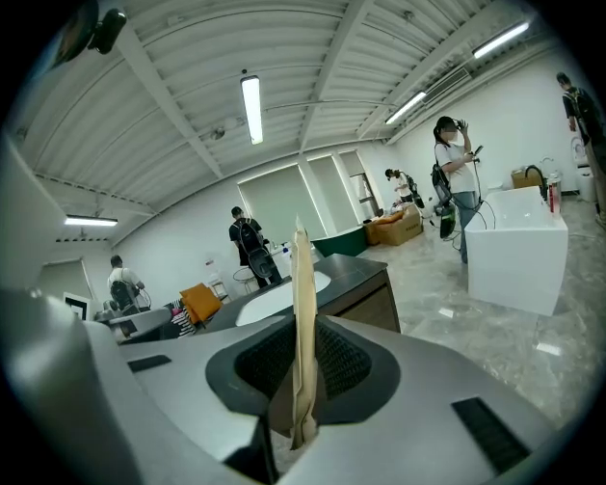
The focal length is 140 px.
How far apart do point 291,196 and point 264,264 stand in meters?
1.99

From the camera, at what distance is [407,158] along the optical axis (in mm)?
3656

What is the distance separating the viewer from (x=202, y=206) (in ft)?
9.62

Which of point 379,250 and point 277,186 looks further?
point 277,186

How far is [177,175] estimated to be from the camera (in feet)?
7.19

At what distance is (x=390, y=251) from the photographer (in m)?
2.49

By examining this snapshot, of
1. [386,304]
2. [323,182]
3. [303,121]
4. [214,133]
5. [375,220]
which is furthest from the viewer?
[323,182]

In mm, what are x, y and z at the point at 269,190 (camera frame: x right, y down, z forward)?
(-820, -1266, 3391)

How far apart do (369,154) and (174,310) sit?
6418 mm

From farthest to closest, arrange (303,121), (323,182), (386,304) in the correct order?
(323,182), (303,121), (386,304)

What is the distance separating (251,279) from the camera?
307.9cm

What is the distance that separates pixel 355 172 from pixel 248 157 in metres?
2.98

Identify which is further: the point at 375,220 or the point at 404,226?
the point at 375,220

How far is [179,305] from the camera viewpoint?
252.4 cm

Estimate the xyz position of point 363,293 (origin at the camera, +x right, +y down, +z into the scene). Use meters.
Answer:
(0.214, 0.181, 0.477)

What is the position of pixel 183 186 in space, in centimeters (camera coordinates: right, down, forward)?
(-268.2, -126.1, 263.3)

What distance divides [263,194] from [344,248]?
225.7 centimetres

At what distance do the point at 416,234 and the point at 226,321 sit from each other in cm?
337.8

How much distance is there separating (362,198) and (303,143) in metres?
2.30

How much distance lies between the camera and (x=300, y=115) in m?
2.22

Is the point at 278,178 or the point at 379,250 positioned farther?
the point at 278,178

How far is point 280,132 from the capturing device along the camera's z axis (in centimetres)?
254.5

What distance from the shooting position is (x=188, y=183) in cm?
265.6
